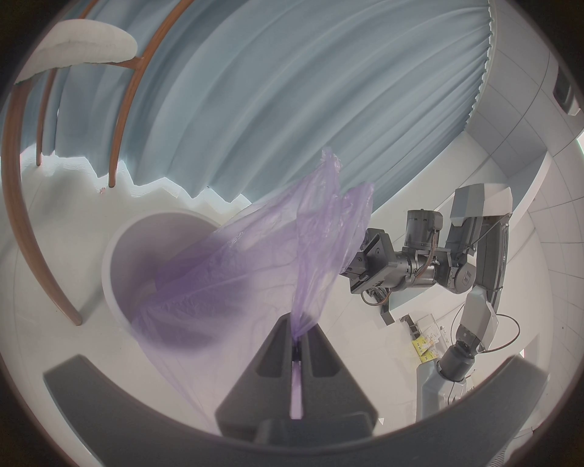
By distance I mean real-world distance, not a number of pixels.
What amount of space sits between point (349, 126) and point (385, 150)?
0.519 metres

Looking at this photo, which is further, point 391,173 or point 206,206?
point 391,173

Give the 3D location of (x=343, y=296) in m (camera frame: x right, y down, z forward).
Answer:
(0.353, 0.423, 1.009)

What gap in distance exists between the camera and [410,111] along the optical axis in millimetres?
724

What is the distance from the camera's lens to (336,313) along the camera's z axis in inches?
31.74

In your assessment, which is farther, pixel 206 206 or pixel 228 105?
pixel 206 206

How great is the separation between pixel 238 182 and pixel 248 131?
0.707 feet

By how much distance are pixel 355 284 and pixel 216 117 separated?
58.4 centimetres

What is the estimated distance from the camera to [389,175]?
1.426 metres

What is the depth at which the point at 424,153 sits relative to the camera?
140.7 centimetres

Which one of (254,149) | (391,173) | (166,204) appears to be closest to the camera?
(166,204)

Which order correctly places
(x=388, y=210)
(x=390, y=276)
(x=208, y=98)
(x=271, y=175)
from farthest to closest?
(x=388, y=210) > (x=271, y=175) > (x=208, y=98) > (x=390, y=276)

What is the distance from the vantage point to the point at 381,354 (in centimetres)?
84.6

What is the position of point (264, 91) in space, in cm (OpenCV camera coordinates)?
(-8.0, -41.6, 35.4)

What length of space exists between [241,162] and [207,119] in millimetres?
221

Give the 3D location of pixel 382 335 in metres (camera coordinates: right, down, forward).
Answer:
(0.746, 0.832, 1.055)

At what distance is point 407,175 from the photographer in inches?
68.28

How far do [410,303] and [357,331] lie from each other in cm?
78.1

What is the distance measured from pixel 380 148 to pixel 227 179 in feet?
3.413

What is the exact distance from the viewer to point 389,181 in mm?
1566

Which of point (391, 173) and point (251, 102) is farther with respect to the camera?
point (391, 173)

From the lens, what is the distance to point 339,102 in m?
0.559

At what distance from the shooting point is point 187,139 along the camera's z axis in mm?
427
